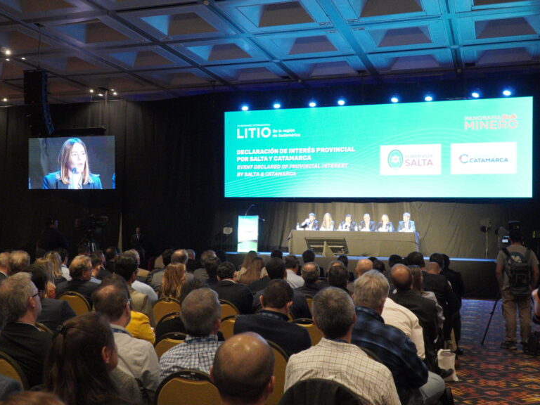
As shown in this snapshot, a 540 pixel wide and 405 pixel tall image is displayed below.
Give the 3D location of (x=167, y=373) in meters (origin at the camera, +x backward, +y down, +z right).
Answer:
(-2.62, 0.78, -0.47)

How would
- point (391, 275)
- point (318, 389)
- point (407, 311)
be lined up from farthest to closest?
point (391, 275), point (407, 311), point (318, 389)

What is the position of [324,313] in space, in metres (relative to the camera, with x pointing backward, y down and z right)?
(-2.46, 0.48, 0.23)

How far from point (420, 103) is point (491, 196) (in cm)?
221

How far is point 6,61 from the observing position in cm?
1087

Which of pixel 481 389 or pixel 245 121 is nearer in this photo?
pixel 481 389

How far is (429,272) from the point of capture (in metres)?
5.95

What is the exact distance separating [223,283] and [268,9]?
518cm

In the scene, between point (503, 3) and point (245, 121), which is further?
point (245, 121)

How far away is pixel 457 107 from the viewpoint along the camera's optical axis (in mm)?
10806

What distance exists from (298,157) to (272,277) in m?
6.69

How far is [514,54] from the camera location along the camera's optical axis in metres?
10.1

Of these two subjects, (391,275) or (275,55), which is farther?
(275,55)

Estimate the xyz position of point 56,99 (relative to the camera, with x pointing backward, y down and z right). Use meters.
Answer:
(-13.71, -2.48, -5.13)

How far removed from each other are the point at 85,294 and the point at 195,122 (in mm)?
8743

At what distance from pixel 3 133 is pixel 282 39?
8.75 meters

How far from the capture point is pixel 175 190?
43.7 ft

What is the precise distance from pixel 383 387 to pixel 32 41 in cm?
947

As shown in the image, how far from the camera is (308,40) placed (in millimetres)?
9993

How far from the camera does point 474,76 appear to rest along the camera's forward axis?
11107 mm

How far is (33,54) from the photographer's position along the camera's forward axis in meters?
10.2

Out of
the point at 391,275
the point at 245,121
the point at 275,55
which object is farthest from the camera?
the point at 245,121

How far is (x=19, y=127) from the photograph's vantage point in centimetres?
1463
